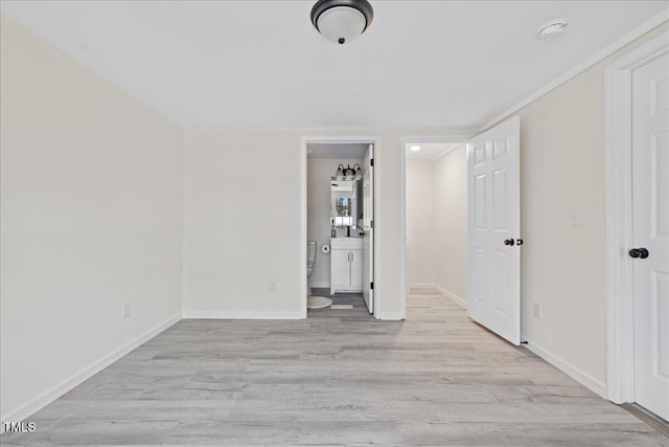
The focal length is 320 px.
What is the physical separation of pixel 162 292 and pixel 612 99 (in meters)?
3.94

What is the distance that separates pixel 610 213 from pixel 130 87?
11.6ft

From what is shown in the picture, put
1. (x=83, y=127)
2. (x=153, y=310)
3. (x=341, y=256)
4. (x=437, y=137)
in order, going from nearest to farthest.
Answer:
(x=83, y=127), (x=153, y=310), (x=437, y=137), (x=341, y=256)

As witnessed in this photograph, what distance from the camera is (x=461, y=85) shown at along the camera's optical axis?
8.13 ft

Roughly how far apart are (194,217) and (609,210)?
3.71 metres

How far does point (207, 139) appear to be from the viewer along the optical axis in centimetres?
363

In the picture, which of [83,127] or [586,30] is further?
[83,127]

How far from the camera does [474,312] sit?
3.39 metres

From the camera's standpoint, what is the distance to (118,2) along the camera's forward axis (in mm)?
1558

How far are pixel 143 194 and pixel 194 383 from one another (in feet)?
5.66

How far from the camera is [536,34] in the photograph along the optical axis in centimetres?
180

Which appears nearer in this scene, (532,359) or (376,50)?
(376,50)

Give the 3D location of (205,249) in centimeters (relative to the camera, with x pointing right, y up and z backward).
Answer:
(-149, -30, -363)

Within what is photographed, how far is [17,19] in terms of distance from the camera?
1.68 m

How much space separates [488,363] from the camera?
2447 mm

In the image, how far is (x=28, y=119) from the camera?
178 centimetres

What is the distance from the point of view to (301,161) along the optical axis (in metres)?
3.61

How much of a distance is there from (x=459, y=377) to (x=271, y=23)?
2.55 meters

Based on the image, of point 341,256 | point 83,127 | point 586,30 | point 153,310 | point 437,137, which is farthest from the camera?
point 341,256

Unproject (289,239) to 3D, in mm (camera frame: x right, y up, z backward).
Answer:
(-523, -180, -3629)

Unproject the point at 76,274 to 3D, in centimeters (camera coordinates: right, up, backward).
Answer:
(-173, -34, -212)

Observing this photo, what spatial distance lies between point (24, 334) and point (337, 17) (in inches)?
93.8
